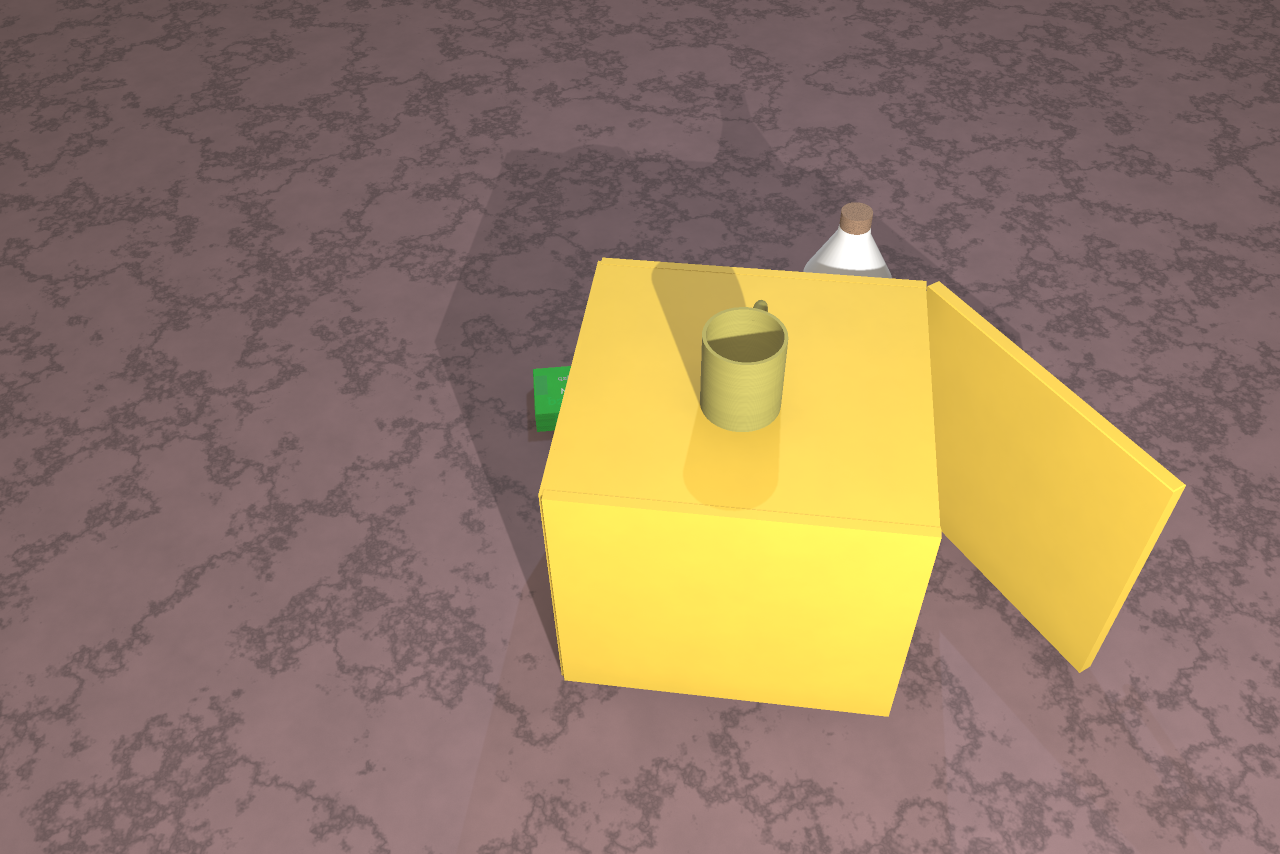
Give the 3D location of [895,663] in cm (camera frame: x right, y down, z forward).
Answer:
(22.3, 20.6, 97.3)

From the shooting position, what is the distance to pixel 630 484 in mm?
881

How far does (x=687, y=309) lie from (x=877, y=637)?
0.336 metres

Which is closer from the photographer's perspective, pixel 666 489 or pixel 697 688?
pixel 666 489

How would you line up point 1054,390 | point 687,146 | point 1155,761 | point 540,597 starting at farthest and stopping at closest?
point 687,146 → point 540,597 → point 1155,761 → point 1054,390

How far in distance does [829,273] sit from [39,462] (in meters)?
0.910

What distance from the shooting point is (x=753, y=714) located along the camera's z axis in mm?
1044

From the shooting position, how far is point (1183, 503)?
120.7 centimetres

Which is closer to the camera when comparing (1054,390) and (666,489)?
(666,489)

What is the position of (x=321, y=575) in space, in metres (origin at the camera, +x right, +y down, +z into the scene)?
(-0.331, 0.154, 1.161)

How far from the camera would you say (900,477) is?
34.72 inches

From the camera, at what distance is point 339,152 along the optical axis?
1.697m

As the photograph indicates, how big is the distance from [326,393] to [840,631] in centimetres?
70.8

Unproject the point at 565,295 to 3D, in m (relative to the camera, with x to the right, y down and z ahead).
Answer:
(-0.097, -0.172, 1.460)

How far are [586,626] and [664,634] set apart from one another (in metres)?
0.070

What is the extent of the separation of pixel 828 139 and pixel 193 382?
0.975 m

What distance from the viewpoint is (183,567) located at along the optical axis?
3.841ft

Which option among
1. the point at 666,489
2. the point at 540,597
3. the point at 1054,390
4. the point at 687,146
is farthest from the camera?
the point at 687,146

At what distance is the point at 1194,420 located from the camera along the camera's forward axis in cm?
129.0

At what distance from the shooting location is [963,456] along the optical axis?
109.6 centimetres

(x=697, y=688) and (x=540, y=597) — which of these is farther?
(x=540, y=597)

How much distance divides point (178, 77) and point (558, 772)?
1.414m

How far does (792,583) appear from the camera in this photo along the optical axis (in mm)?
908
